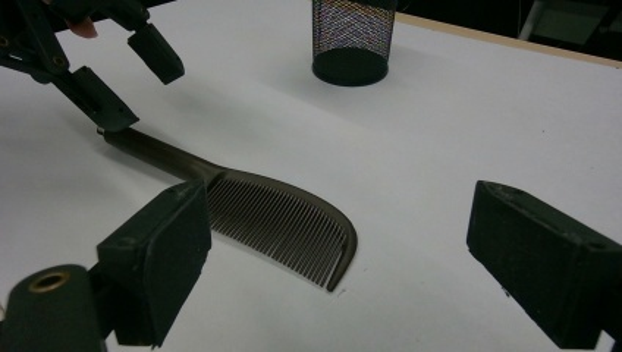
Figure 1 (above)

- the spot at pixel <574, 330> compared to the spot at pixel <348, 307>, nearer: The spot at pixel <574, 330>.
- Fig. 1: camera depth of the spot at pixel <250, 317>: 16 centimeters.
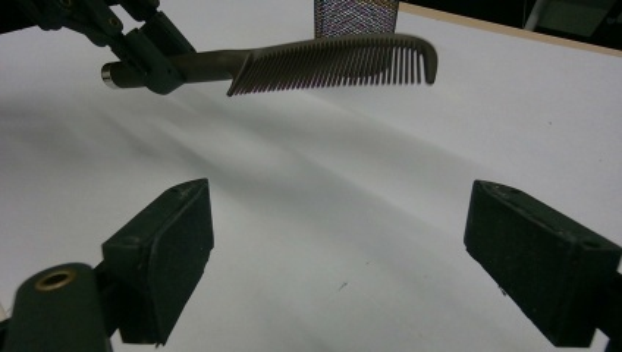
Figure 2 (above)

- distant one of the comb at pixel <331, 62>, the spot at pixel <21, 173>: The spot at pixel <21, 173>.
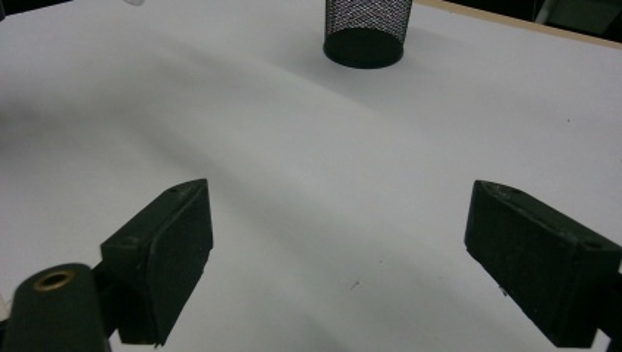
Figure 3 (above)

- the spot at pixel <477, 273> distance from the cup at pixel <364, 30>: 22 centimeters.
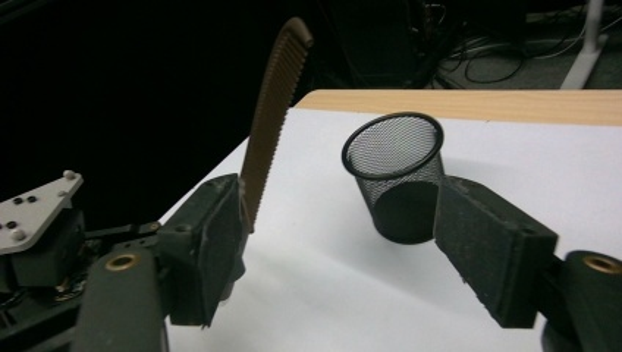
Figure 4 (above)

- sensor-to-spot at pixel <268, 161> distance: 16 centimeters.
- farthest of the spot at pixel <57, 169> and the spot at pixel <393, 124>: The spot at pixel <57, 169>.
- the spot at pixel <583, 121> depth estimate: 36 centimeters.
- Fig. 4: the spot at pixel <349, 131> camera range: 50 centimeters.
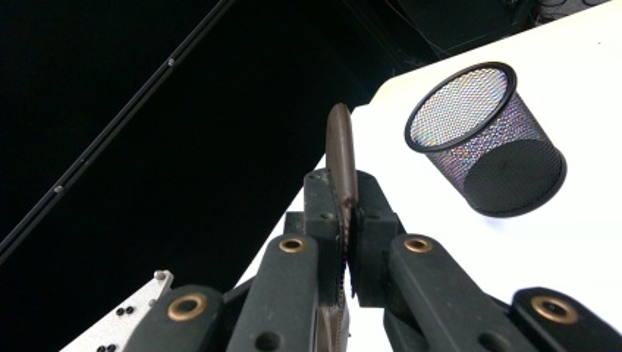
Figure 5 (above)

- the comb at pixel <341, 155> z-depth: 10 centimeters.
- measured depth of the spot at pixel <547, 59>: 34 centimeters.
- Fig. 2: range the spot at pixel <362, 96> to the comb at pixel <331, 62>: 12 centimeters.
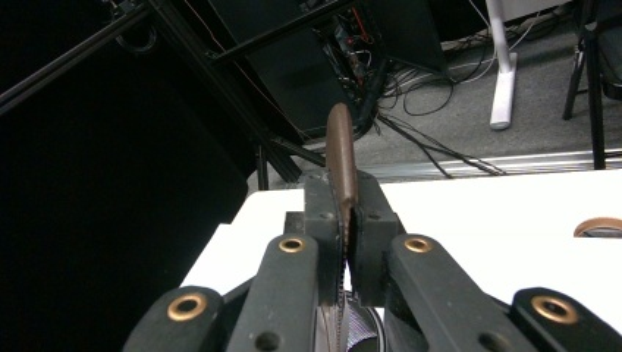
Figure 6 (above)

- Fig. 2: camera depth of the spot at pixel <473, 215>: 9 centimeters.
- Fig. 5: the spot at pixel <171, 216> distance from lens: 118 centimeters.
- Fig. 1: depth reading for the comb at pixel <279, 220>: 20 centimeters.
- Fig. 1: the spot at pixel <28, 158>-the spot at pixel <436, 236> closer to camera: The spot at pixel <436, 236>.
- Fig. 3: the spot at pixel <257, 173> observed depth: 21 centimeters.
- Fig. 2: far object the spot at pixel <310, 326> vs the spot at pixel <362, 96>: The spot at pixel <362, 96>.
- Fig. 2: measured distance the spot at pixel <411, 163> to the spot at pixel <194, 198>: 18 centimeters.
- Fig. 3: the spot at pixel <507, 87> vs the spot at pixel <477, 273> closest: The spot at pixel <477, 273>.
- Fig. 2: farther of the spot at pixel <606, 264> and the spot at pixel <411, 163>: The spot at pixel <411, 163>.
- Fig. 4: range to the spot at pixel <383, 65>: 164 centimeters.
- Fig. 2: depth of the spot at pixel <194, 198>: 8 centimeters.
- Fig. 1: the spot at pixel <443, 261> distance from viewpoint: 18 centimeters.
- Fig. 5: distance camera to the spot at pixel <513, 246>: 25 centimeters.
